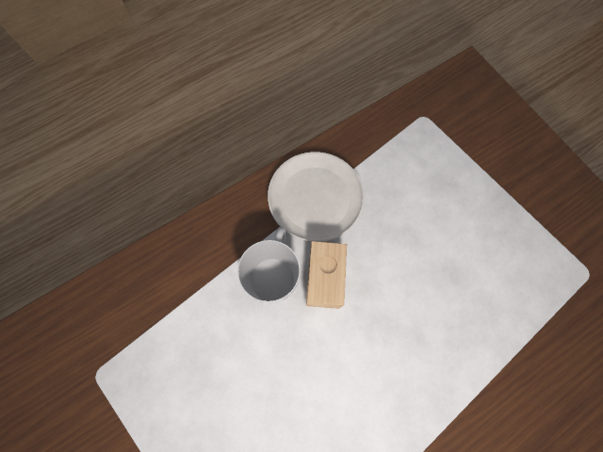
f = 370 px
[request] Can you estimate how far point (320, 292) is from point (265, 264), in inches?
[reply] 4.5 inches
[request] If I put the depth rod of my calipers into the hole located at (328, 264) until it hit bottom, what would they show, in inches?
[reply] 0.2 inches
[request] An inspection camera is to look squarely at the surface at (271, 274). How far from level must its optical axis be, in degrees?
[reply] 90 degrees
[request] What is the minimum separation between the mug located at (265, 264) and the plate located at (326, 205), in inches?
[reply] 0.5 inches
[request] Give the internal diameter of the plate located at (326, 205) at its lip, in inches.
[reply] 5.9 inches
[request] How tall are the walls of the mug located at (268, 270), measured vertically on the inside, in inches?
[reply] 3.3 inches
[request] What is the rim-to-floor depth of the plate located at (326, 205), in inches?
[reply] 0.6 inches
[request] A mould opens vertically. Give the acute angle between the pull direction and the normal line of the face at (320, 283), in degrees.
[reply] 0 degrees
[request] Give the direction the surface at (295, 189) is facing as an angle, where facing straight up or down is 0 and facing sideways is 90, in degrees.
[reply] 0 degrees
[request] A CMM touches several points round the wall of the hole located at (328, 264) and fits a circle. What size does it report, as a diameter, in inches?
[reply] 1.0 inches
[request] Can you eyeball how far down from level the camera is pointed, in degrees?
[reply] 73 degrees
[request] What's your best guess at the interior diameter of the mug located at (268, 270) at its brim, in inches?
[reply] 3.2 inches
